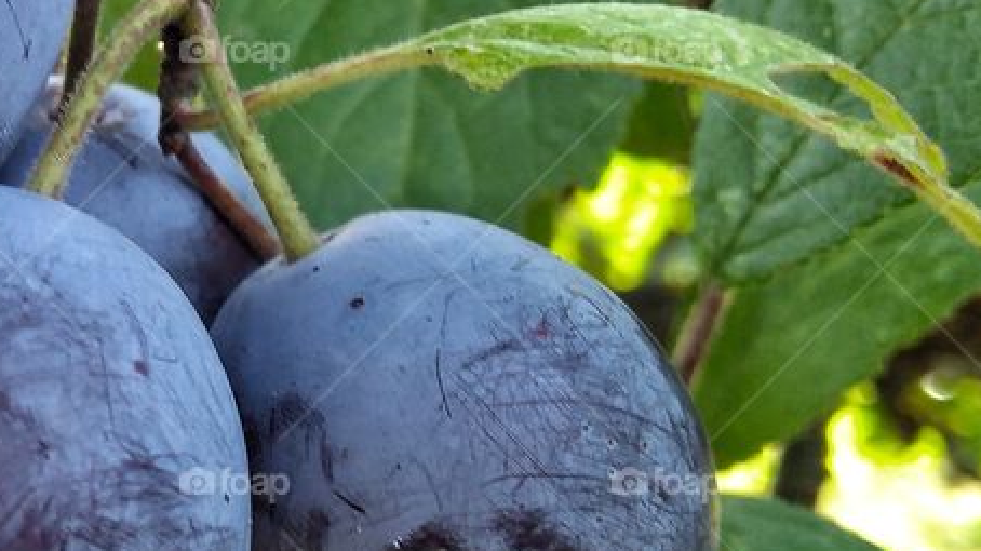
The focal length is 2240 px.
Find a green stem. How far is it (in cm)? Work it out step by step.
Position in the image: (251, 141)
Opposite edges: (195, 5), (303, 256)
Size in the image = √((303 − 195)² + (256 − 5)²) = 273 px
Real size ≈ 1.7 cm
Depth = focal length × real size ÷ size in the image = 2240 × 1.7 ÷ 273 = 13.9 cm
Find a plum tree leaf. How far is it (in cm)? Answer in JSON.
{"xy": [688, 63], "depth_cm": 12.2}
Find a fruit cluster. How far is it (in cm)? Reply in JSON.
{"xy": [1, 344], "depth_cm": 12.4}
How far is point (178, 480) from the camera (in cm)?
12.5
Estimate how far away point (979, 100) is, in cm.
15.7
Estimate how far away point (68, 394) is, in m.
0.124
